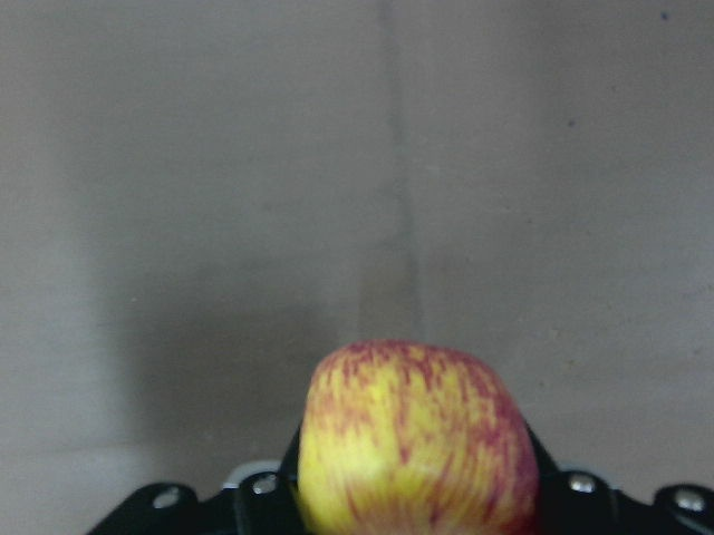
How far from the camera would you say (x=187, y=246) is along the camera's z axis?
19.2 cm

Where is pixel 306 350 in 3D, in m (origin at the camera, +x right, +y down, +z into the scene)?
(-0.023, 0.032, 0.201)

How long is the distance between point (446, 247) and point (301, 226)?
0.054 metres

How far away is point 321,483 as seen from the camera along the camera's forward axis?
10.3 centimetres

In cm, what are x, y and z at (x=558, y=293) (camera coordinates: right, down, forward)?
(7.2, 1.0, 19.7)

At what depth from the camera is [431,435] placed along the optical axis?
0.103 m

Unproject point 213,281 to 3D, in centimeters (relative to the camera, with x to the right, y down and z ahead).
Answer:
(-5.7, 0.6, 19.5)

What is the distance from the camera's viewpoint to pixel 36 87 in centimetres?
18.0

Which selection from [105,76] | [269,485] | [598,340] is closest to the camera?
[269,485]

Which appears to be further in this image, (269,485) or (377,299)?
(377,299)

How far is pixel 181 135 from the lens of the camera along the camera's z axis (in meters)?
0.184

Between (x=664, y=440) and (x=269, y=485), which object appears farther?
(x=664, y=440)

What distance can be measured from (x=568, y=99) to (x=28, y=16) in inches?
7.39

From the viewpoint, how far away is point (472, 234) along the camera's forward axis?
0.631 feet

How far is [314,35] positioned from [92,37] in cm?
7.6

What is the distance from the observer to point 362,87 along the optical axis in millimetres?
182

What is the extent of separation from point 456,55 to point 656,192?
88mm

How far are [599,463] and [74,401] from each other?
0.696 feet

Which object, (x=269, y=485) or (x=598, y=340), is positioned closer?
(x=269, y=485)

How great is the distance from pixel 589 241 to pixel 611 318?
3.2cm

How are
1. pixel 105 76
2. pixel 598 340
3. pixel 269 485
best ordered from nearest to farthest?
1. pixel 269 485
2. pixel 105 76
3. pixel 598 340

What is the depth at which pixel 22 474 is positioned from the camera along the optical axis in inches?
8.32

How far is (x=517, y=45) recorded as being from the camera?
7.06 inches
